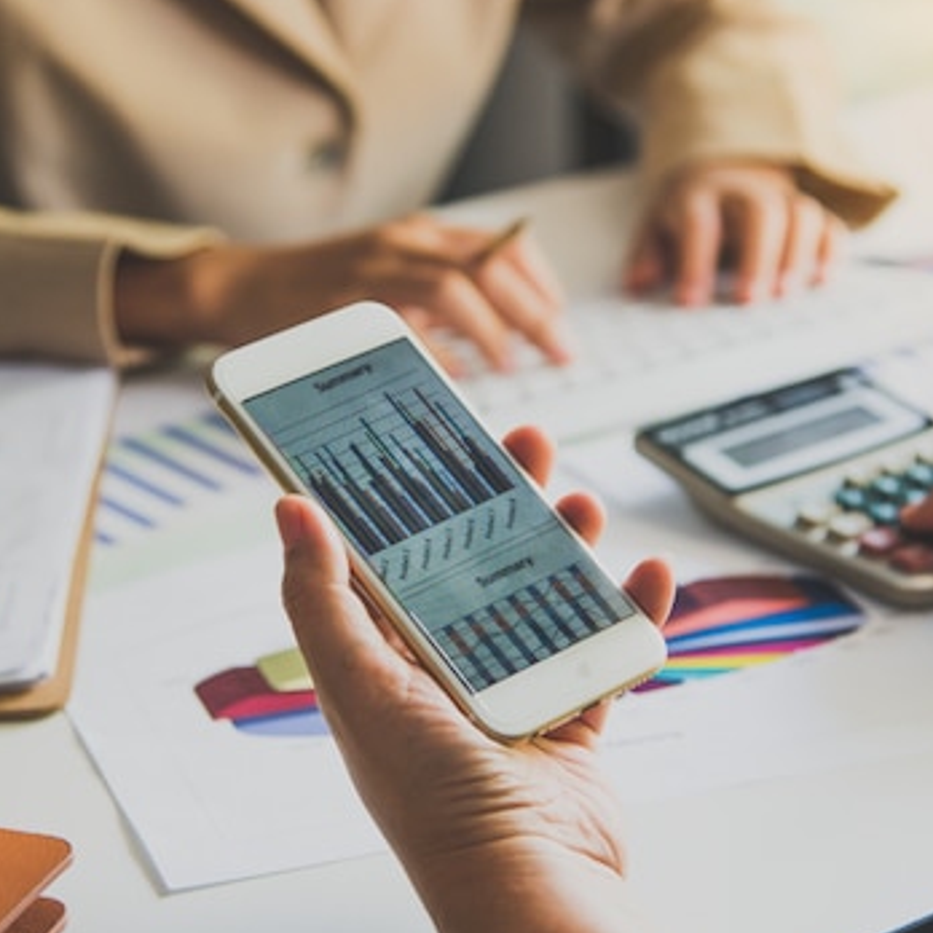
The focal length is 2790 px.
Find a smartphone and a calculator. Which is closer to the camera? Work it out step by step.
Smartphone: pixel (435, 518), depth ≈ 74.9 cm
Calculator: pixel (840, 486), depth ≈ 85.1 cm
Compare the depths: 74.9 < 85.1
Answer: smartphone
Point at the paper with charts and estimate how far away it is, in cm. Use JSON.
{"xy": [264, 725], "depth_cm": 77.6}
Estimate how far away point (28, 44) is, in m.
1.112
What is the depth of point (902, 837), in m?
0.717
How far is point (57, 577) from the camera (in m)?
0.834
